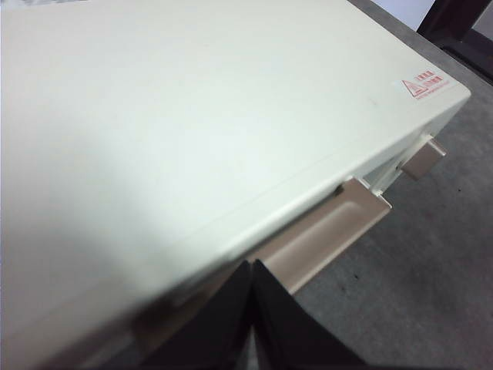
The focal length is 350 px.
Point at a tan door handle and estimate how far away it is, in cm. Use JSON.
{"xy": [332, 232], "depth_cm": 17.0}
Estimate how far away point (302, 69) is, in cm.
22.3
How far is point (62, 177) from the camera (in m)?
0.138
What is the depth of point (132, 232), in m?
0.130
